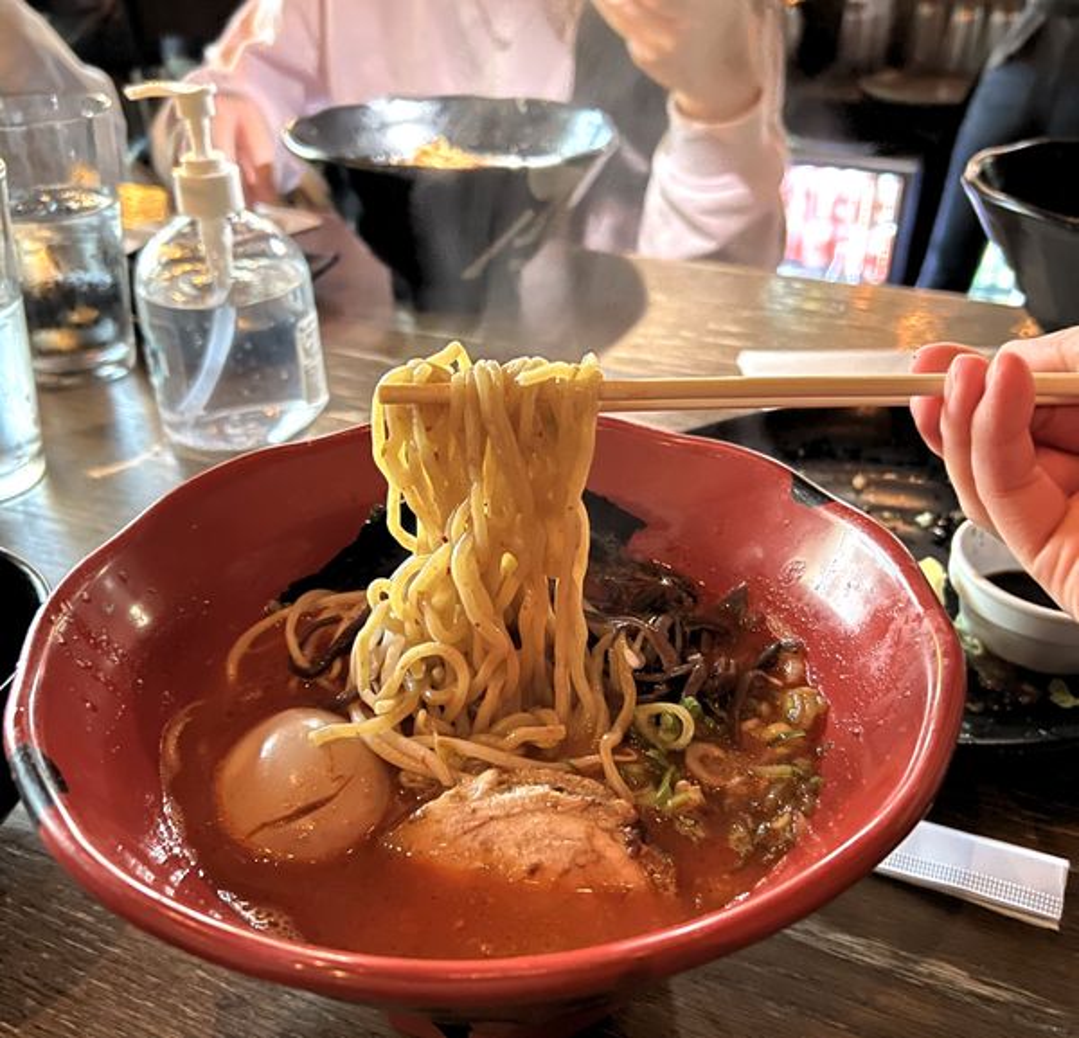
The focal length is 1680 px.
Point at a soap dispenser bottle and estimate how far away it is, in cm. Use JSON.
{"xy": [223, 303], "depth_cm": 73.0}
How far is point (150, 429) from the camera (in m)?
0.752
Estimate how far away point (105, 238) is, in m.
0.784
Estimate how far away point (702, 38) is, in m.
1.010
